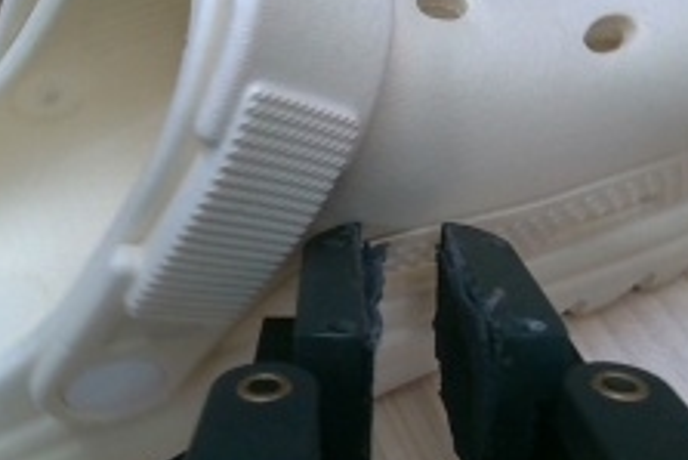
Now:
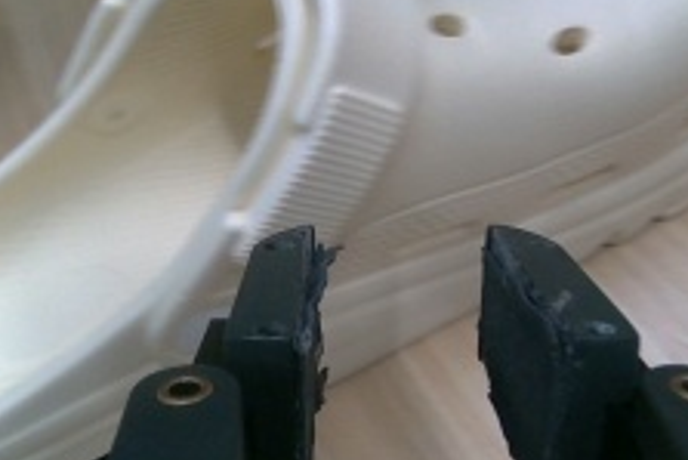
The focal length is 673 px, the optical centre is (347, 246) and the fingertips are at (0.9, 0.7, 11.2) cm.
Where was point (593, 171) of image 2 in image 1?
[626, 203]
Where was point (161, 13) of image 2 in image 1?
out of view
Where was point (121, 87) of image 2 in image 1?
[53, 65]
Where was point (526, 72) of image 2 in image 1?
[541, 72]
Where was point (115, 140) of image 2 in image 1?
[54, 125]
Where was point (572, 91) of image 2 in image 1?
[602, 99]
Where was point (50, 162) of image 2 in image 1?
out of view
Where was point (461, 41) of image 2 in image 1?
[458, 26]
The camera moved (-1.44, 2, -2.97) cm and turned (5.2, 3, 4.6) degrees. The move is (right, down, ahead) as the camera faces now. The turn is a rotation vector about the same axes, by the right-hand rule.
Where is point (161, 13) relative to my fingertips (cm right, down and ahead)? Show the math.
Same point in image 1: out of view, so can't triangulate
Depth by eye ≈ 15.7 cm
Right of the camera = (x − centre x) × depth ÷ focal length = (161 − 347) × 15.7 ÷ 673 = -4.3 cm
Down from the camera = (y − centre y) × depth ÷ focal length = (13 − 246) × 15.7 ÷ 673 = -5.4 cm
From the fingertips = (right, down, depth) − fingertips = (-4.3, -5.4, 15.7) − (0.9, 0.7, 11.2) = (-5.2, -6.1, 4.5) cm
Between the fingers? no
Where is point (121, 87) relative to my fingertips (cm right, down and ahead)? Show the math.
Same point in image 1: (53, 65)
Lens distortion: small
With the camera's turn undone = (53, 65) rotated by (-5.2, -3, -4.6) degrees = (5, 151)
Shift in x = 5 − 121 = -116 px
Pixels from centre = 5 − 347 = -342 px
Depth = (focal length × move right − pixels from centre × move ahead) ÷ shift = (673 × (-1.44) − (-342) × (-2.97)) ÷ (-116) = (-969.12 − 1015.74) ÷ (-116) = -1984.86 ÷ (-116) = 17.1 cm
Right of the camera = (x − centre x) × depth ÷ focal length = (121 − 347) × 17.1 ÷ 673 = -5.7 cm
Down from the camera = (y − centre y) × depth ÷ focal length = (87 − 246) × 17.1 ÷ 673 = -4.0 cm
From the fingertips = (right, down, depth) − fingertips = (-5.7, -4.0, 17.1) − (0.9, 0.7, 11.2) = (-6.6, -4.7, 5.9) cm
Between the fingers? no
